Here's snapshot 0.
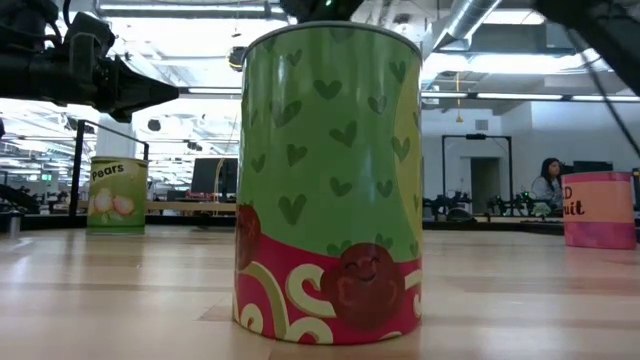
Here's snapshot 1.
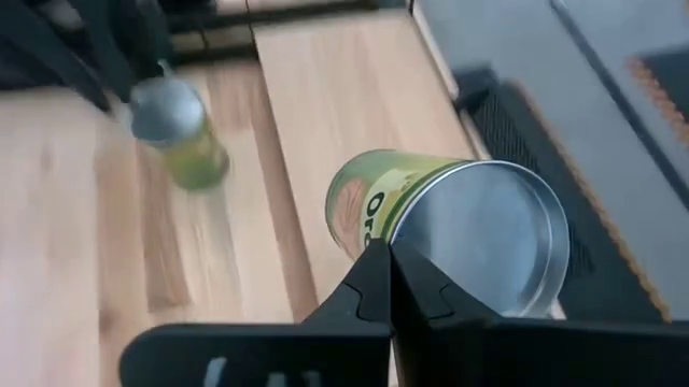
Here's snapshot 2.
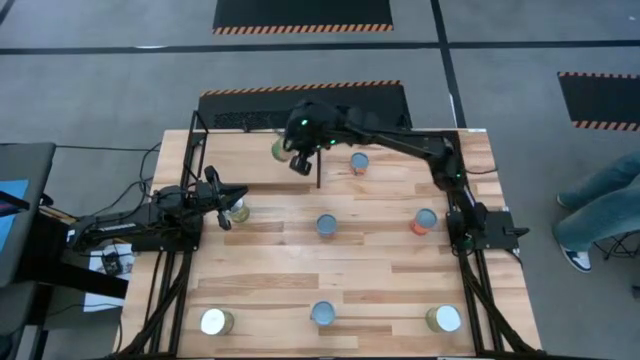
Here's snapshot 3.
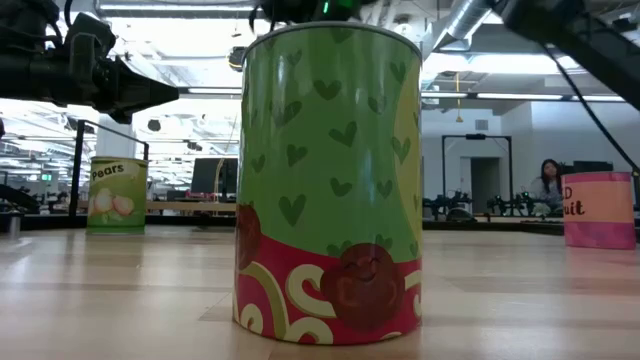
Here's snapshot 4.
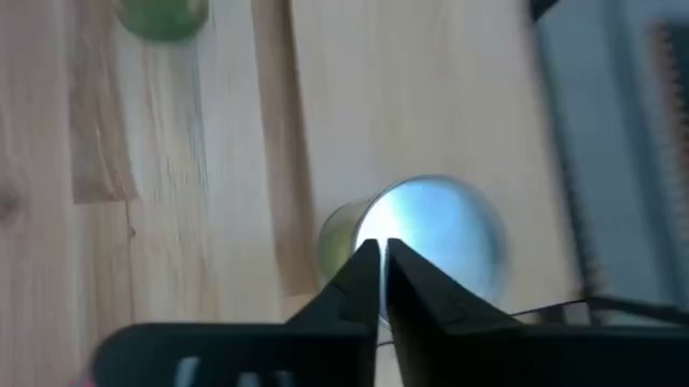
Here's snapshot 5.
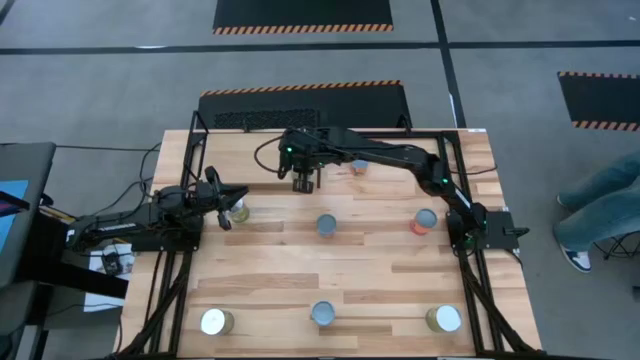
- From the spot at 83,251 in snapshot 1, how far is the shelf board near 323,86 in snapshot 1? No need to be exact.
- A straight line from the spot at 83,251 in snapshot 1 to the shelf board near 323,86 in snapshot 1 would be 12 inches long.
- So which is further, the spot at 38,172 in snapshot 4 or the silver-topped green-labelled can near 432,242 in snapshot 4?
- Between the spot at 38,172 in snapshot 4 and the silver-topped green-labelled can near 432,242 in snapshot 4, the greater distance from the camera belongs to the spot at 38,172 in snapshot 4.
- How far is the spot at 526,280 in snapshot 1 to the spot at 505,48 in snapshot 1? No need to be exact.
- In the real scene, the spot at 526,280 in snapshot 1 and the spot at 505,48 in snapshot 1 are separated by 70 inches, point to point.
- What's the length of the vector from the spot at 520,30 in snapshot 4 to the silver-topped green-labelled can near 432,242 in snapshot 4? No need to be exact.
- The distance separating the spot at 520,30 in snapshot 4 and the silver-topped green-labelled can near 432,242 in snapshot 4 is roughly 10 inches.
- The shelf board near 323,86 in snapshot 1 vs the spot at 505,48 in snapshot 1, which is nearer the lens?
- Of the shelf board near 323,86 in snapshot 1 and the spot at 505,48 in snapshot 1, the shallower in depth is the shelf board near 323,86 in snapshot 1.
